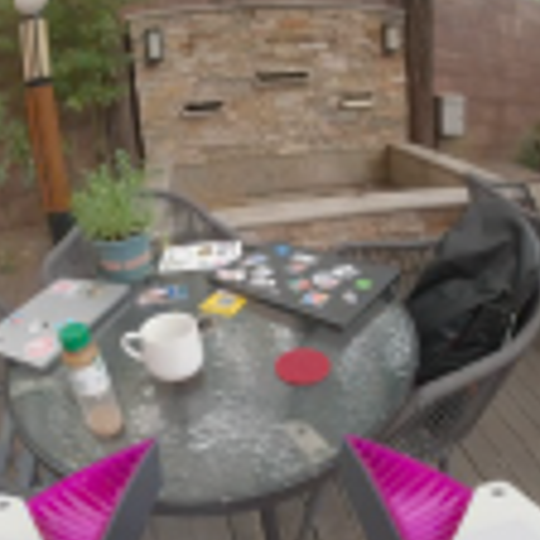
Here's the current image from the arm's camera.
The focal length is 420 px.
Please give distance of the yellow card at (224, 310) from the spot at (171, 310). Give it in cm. About 11.5 centimeters.
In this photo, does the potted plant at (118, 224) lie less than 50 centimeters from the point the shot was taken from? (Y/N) N.
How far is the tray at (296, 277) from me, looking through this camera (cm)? About 90.4 centimeters.
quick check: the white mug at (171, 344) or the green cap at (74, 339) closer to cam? The green cap.
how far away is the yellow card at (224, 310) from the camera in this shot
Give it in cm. About 82.5 centimeters.
